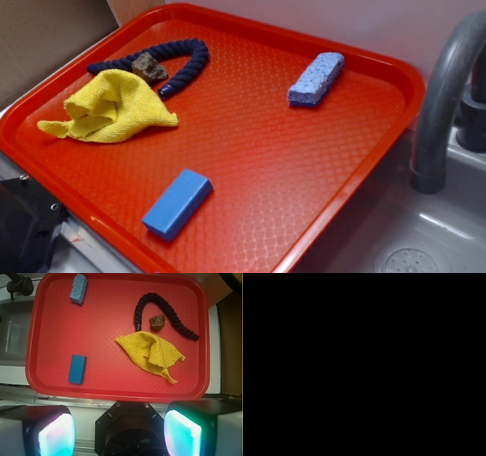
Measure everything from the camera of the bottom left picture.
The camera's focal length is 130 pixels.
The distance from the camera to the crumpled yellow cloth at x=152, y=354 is 256 mm.
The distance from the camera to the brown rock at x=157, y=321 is 266 mm.
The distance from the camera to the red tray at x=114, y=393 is 272 mm.
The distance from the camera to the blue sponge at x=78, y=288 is 275 mm.
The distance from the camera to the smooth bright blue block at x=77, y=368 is 270 mm.
